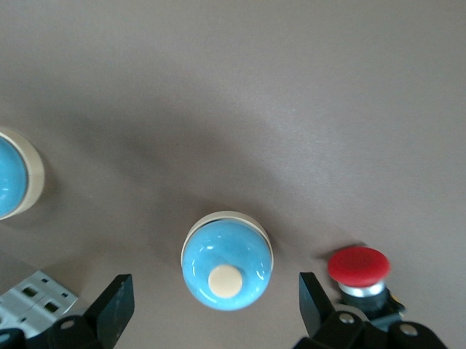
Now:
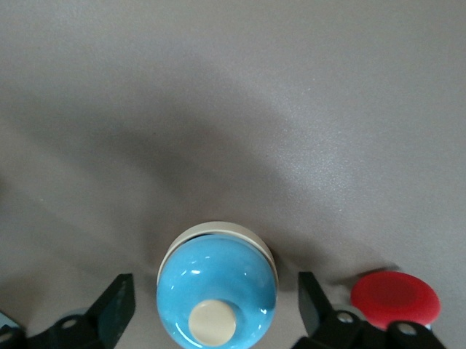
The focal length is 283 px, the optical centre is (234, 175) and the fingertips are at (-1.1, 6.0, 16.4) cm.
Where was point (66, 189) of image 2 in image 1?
[109, 187]
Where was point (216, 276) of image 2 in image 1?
[226, 249]
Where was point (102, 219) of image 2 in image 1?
[137, 210]
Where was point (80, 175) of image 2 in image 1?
[120, 176]
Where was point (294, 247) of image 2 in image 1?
[284, 229]
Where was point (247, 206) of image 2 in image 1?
[248, 199]
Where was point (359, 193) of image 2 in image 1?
[333, 188]
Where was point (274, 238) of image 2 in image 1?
[269, 222]
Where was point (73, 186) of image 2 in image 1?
[115, 185]
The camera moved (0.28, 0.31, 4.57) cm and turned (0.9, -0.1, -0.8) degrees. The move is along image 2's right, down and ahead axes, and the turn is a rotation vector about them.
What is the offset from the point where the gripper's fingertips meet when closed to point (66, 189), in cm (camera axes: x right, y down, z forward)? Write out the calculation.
Same point in image 1: (109, 187)
Lens distortion: small
Corrected for the turn = (109, 187) rotated by (-0.9, 0.1, 0.8) degrees = (109, 190)
Shift in x = 109 - 66 = 43 px
Pixels from centre = 109 - 234 = -125 px
Depth = (focal length * move right - pixels from centre * move ahead) / shift = (283 * 0.28 - (-125) * 4.57) / 43 = (79.24 - (-571.25)) / 43 = 650.49 / 43 = 15.1 cm
Right of the camera = (x - centre x) * depth / focal length = (66 - 234) * 15.1 / 283 = -9.0 cm
Down from the camera = (y - centre y) * depth / focal length = (189 - 175) * 15.1 / 283 = 0.7 cm
From the fingertips = (right, down, depth) - fingertips = (-9.0, 0.7, 15.1) - (-1.1, 6.0, 16.4) = (-7.9, -5.3, -1.3) cm
Is that point where the fingertips would close? no
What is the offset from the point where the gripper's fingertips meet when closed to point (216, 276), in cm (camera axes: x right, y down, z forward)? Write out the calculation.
Same point in image 1: (226, 249)
Lens distortion: small
Corrected for the turn = (226, 249) rotated by (-0.9, 0.1, 0.8) degrees = (225, 254)
Shift in y = 254 - 276 = -22 px
Pixels from centre = 254 - 175 = 79 px
Depth = (focal length * move down - pixels from centre * move ahead) / shift = (283 * 0.31 - 79 * 4.57) / (-22) = (87.73 - 361.03) / (-22) = -273.3 / (-22) = 12.4 cm
Right of the camera = (x - centre x) * depth / focal length = (216 - 234) * 12.4 / 283 = -0.8 cm
Down from the camera = (y - centre y) * depth / focal length = (276 - 175) * 12.4 / 283 = 4.4 cm
From the fingertips = (right, down, depth) - fingertips = (-0.8, 4.4, 12.4) - (-1.1, 6.0, 16.4) = (0.3, -1.6, -4.0) cm
Is that point where the fingertips would close? no
